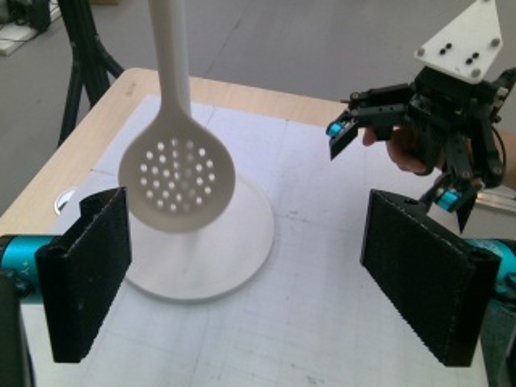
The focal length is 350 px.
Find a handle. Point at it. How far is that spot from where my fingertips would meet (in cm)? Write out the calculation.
Where the fingertips would meet: pixel (242, 216), depth: about 11.4 cm
Handle: pixel (173, 41), depth: about 25.7 cm
Ahead = object depth - fingertip depth = 25.7 - 11.4 = 14.3 cm
Right of the fingertips: about -3.9 cm
Down from the fingertips: about -12.0 cm
Total distance = sqrt(ahead^2 + right^2 + down^2) = sqrt(14.3^2 + (-3.9)^2 + (-12.0)^2) = 19.1 cm
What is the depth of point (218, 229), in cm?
43.1
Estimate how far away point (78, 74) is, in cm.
134.0
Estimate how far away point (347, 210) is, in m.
0.465
